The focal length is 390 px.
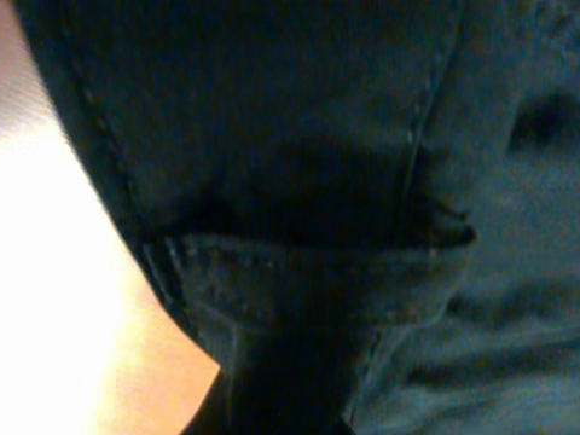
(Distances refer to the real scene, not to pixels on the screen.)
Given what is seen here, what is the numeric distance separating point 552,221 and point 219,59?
16.7cm

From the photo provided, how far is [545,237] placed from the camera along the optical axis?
0.191 m

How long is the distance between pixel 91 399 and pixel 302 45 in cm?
27.6

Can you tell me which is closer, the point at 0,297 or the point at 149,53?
the point at 149,53

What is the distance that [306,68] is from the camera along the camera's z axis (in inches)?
5.24

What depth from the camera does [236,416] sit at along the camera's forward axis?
2.34 inches

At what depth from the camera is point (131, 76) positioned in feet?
0.401

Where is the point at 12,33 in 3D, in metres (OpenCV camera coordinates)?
(-0.105, -0.070, 0.142)

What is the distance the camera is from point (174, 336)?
231 millimetres

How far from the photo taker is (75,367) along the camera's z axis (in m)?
0.252

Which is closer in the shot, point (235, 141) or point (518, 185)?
point (235, 141)

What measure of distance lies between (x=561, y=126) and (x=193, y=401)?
0.263 m

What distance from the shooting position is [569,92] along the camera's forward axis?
157 mm

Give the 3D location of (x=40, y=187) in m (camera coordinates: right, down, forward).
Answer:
(-0.117, -0.014, 0.177)

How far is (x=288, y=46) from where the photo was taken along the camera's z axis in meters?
0.129

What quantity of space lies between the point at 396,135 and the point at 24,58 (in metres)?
0.147

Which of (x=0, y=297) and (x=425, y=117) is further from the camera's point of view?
(x=0, y=297)

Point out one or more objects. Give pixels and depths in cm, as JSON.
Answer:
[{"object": "black fabric", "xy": [306, 144], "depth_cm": 14.2}]
